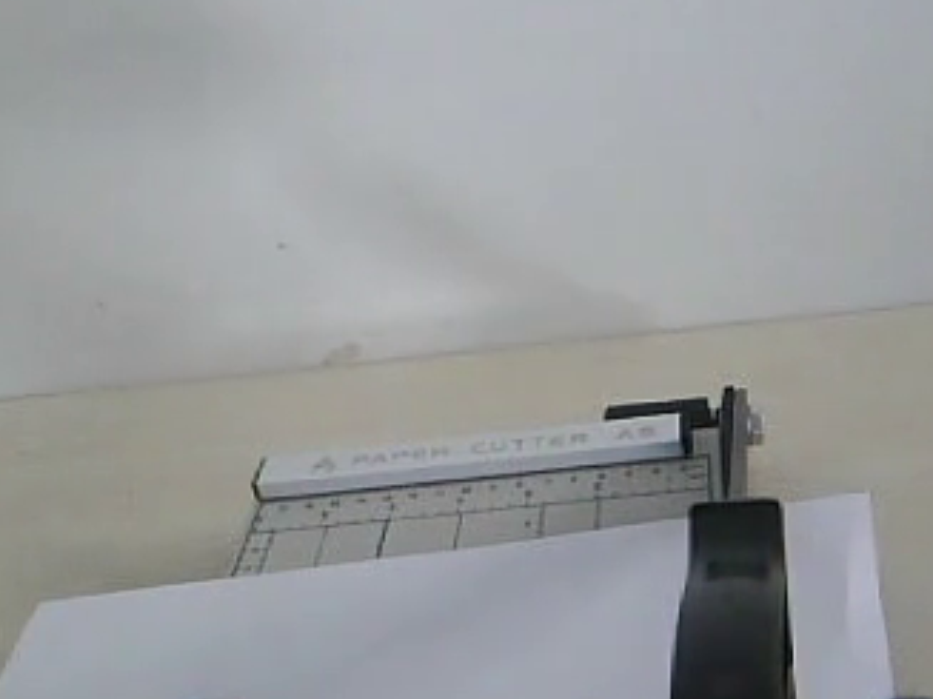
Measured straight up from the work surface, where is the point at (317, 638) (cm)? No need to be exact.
Approximately 4 cm

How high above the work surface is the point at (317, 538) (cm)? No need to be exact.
Approximately 3 cm

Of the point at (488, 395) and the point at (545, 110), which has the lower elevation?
The point at (488, 395)

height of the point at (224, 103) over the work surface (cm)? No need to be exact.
Approximately 14 cm

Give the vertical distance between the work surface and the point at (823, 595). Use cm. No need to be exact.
Approximately 0 cm

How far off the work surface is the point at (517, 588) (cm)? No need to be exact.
Approximately 4 cm

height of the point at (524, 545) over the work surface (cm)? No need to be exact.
Approximately 4 cm

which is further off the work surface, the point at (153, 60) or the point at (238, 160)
The point at (153, 60)

